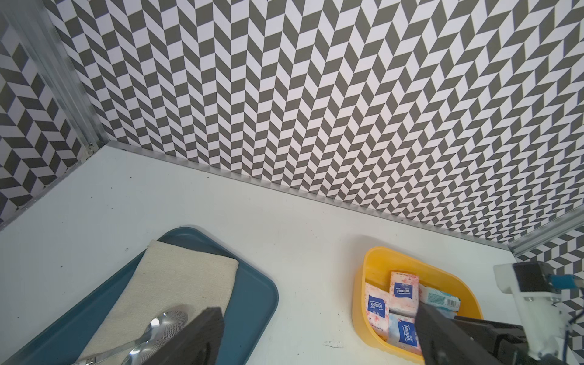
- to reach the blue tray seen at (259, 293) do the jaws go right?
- Nope.
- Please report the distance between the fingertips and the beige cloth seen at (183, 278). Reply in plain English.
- The distance from the fingertips to the beige cloth seen at (183, 278) is 12.1 in.
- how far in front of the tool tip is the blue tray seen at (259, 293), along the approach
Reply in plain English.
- Measured along the approach axis, the fingertips are short of the blue tray seen at (259, 293) by 7.0 in.
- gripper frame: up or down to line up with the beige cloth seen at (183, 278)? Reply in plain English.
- In the tool frame, pointing straight at the beige cloth seen at (183, 278) requires the gripper to move down.
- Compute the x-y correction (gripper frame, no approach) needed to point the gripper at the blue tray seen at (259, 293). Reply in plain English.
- In the gripper frame, pointing the fingers straight at the blue tray seen at (259, 293) calls for a shift of 3.1 in left and 8.7 in down.
